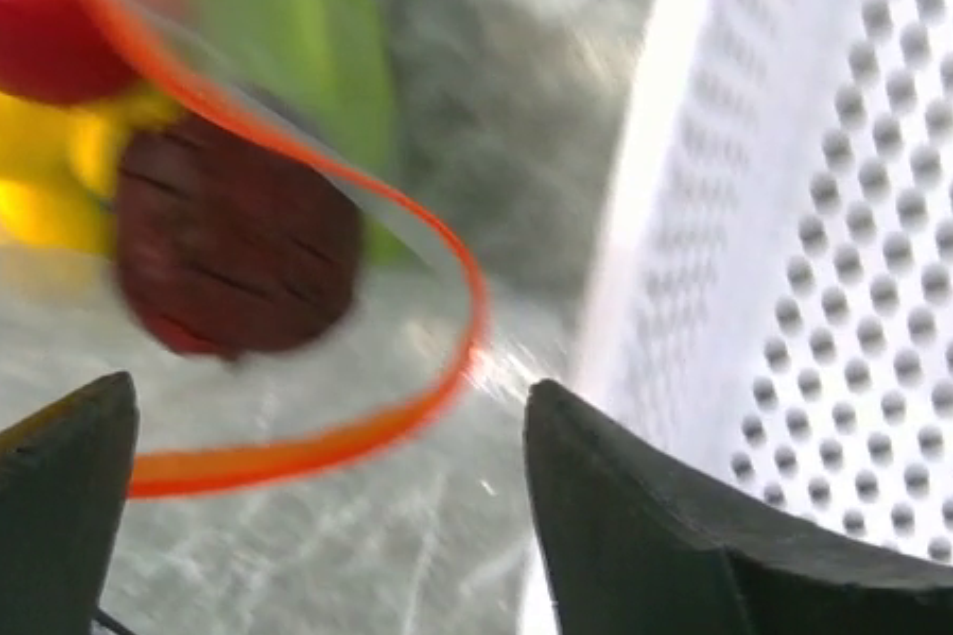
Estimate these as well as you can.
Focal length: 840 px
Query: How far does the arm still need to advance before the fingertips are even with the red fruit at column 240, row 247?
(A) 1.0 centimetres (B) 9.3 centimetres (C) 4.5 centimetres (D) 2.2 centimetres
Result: (C)
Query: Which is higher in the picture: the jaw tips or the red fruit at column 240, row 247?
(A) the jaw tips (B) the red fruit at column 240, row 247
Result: (B)
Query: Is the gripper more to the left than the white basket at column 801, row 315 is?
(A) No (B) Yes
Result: (B)
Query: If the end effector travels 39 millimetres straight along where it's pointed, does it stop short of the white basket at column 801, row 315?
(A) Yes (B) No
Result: (A)
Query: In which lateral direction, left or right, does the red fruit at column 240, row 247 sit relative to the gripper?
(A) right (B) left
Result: (B)
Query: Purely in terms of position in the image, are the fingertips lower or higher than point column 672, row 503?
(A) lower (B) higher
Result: (B)
